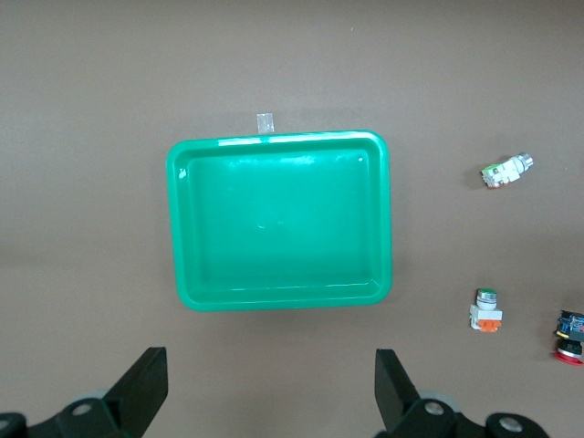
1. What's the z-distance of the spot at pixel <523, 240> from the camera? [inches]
Approx. 21.8 inches.
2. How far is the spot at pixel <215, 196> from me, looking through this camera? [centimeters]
Approx. 56.0 centimeters.
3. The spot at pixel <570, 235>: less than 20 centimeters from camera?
No.
